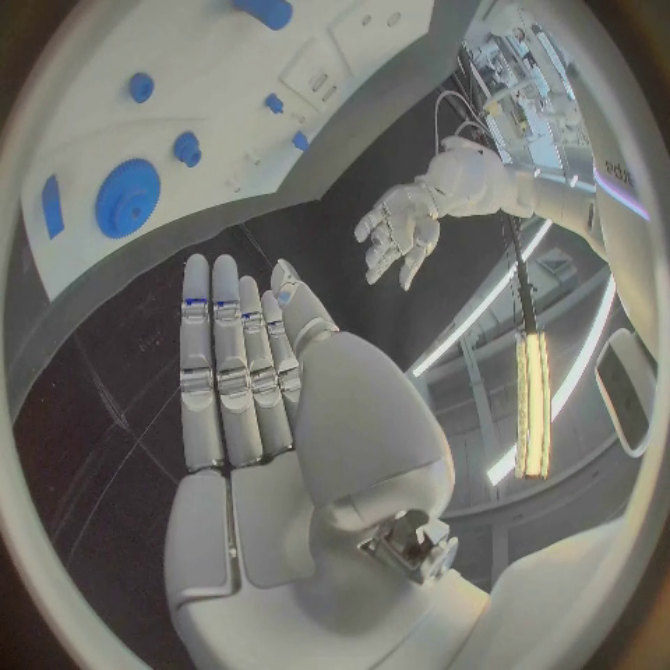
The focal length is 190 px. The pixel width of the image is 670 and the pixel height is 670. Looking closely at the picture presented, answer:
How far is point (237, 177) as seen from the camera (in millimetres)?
221

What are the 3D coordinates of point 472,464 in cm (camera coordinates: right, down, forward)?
(206.0, 148.9, 200.0)

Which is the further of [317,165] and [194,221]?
[317,165]

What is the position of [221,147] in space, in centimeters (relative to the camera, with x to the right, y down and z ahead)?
(-11.9, -16.6, 14.8)

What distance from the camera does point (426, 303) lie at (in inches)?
44.46

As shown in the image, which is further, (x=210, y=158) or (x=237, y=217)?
(x=237, y=217)

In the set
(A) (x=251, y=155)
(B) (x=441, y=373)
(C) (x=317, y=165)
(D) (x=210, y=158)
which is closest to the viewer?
(D) (x=210, y=158)

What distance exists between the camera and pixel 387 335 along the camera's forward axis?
47.04 inches

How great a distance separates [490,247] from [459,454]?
2435mm

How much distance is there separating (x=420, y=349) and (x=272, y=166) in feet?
4.158

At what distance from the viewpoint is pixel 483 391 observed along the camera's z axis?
1.915 m

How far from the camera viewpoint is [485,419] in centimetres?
173.1

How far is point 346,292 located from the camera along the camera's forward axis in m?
1.088

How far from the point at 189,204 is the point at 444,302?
1.355 meters

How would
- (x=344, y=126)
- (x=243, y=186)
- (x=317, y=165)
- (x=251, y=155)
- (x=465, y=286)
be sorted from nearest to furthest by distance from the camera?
1. (x=251, y=155)
2. (x=243, y=186)
3. (x=344, y=126)
4. (x=317, y=165)
5. (x=465, y=286)

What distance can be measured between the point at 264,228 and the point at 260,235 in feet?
0.125

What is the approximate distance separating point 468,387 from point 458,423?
0.480m

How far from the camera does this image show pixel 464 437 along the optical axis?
2.301m

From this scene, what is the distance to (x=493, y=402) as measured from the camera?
199.7 cm

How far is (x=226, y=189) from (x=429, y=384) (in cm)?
329.9

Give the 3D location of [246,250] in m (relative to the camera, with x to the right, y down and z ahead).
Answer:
(-0.431, -0.352, 0.891)

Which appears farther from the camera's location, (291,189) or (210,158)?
(291,189)

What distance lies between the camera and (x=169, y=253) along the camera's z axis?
209 mm
